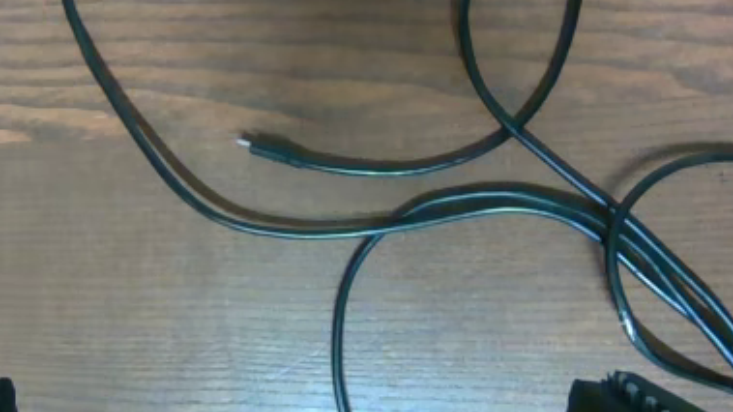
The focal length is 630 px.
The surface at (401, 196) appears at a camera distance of 0.287m.
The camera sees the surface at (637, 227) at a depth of 0.283m.
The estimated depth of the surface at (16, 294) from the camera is 0.286m.
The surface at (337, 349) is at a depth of 0.283m.
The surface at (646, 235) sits 0.284m from the camera.
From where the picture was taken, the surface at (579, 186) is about 0.285m away.
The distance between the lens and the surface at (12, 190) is 0.289m.
